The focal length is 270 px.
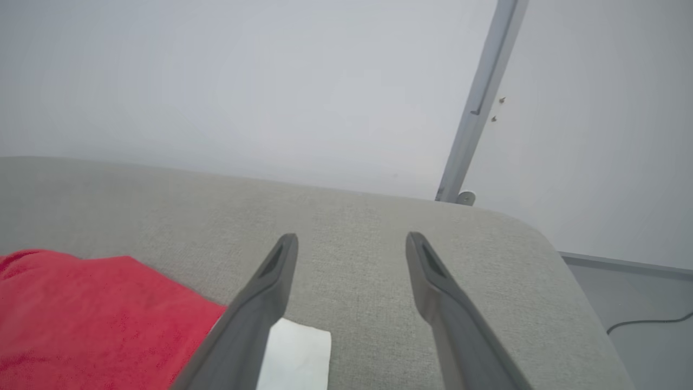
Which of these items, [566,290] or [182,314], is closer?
[182,314]

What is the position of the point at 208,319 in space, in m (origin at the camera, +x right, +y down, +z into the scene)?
(-0.118, 0.108, 0.228)

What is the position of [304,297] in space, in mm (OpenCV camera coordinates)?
(-42, 106, 276)

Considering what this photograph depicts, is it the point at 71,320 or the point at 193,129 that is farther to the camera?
the point at 193,129

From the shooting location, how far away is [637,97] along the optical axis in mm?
488

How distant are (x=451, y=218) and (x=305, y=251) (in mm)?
223

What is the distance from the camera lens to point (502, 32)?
0.449 meters

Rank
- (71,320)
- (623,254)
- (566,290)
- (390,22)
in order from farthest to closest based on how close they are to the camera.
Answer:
(623,254)
(390,22)
(566,290)
(71,320)

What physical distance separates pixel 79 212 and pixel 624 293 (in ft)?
3.818

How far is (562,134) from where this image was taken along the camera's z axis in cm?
55.2

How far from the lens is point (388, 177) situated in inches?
23.71

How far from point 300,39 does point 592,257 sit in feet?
3.107

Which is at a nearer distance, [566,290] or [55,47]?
[566,290]

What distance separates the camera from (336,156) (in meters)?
0.584

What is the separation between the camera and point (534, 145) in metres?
0.576

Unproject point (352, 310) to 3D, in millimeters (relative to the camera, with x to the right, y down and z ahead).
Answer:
(7, 116, 269)

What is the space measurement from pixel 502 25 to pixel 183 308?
1.977ft

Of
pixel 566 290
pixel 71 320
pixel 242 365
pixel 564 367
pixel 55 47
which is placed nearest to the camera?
pixel 242 365

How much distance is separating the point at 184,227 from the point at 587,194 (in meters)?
0.844

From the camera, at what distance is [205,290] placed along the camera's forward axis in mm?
275

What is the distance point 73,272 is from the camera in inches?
9.79

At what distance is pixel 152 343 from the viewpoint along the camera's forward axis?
0.210 meters

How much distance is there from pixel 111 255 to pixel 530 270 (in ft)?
1.657
